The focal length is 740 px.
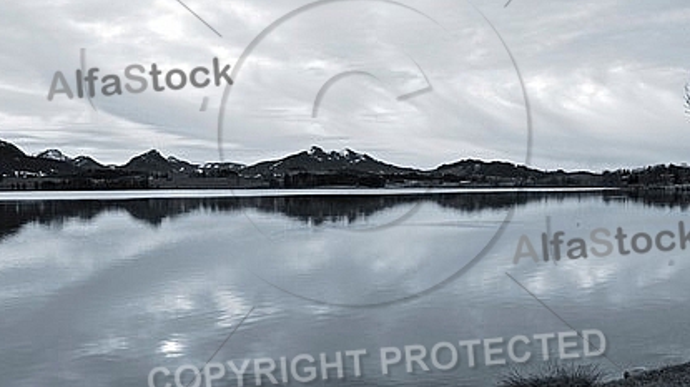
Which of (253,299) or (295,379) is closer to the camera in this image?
(295,379)

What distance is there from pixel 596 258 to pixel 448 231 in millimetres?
16509

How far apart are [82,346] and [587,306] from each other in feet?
56.5

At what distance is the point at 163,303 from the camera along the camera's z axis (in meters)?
29.1

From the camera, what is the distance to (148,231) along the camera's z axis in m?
66.1

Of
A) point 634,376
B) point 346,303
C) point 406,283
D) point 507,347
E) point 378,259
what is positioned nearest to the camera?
point 634,376

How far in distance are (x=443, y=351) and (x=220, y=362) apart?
18.9ft

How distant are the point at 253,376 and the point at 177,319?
28.8 feet

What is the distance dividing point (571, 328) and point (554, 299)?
5.34 m

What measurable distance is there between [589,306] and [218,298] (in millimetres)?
14438

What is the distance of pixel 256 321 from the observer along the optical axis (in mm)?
24806

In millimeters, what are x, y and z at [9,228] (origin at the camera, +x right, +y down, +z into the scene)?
(-31480, 3246, 71079)

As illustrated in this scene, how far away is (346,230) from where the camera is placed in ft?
185

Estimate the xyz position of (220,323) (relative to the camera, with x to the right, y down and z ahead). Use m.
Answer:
(-4.20, 4.38, 25.48)

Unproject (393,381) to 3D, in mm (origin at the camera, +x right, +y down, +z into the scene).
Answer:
(1053, 4076, 16291)

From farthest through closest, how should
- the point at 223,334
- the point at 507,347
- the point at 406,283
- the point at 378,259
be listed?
the point at 378,259 > the point at 406,283 > the point at 223,334 > the point at 507,347

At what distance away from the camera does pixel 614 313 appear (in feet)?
83.5

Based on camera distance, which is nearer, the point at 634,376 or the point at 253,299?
the point at 634,376

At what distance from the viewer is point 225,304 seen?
2909 cm

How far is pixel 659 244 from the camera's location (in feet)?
169

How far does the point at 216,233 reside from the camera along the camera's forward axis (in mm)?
62247

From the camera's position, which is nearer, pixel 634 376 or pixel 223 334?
pixel 634 376

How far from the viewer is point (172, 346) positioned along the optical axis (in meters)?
21.4
